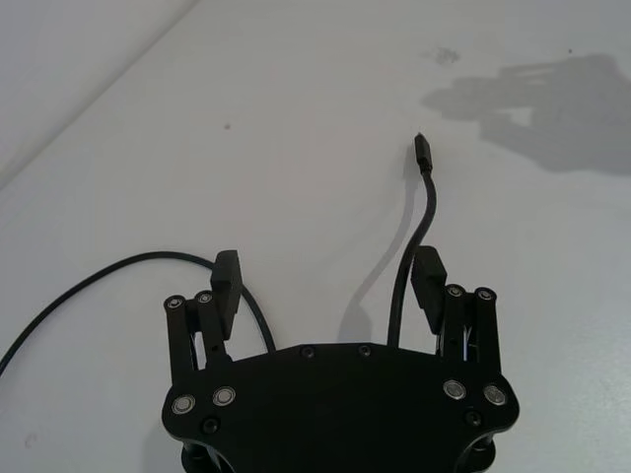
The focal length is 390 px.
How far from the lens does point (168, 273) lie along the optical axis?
292 mm

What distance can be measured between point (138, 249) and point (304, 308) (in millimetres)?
145

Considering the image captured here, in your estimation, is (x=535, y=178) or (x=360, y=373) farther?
(x=535, y=178)

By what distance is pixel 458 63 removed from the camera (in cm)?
33.0

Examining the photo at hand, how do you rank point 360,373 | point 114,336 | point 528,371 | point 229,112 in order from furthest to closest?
point 229,112 > point 114,336 > point 528,371 > point 360,373

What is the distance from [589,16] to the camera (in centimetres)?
32.2

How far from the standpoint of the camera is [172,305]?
0.466ft

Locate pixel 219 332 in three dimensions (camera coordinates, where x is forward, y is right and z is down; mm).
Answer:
(133, -33, 33)

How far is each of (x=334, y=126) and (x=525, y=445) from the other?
25.7 centimetres

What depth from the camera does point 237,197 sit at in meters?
0.315

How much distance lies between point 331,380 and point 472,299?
0.224ft

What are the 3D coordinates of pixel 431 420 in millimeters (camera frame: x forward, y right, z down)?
(92, 28, 44)

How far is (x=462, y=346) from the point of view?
12.6 cm

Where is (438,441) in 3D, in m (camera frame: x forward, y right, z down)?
(0.088, 0.028, 0.047)

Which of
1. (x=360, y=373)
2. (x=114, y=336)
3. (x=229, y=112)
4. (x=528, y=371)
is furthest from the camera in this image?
(x=229, y=112)

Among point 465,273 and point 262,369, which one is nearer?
point 262,369

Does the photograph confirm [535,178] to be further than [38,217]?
No

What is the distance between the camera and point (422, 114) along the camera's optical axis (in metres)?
0.313

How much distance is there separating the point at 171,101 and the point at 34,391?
0.903 feet

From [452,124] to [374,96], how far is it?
7.3 cm

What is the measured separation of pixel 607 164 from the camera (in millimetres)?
263

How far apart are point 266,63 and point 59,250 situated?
0.257 m

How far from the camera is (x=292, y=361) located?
4.28 inches
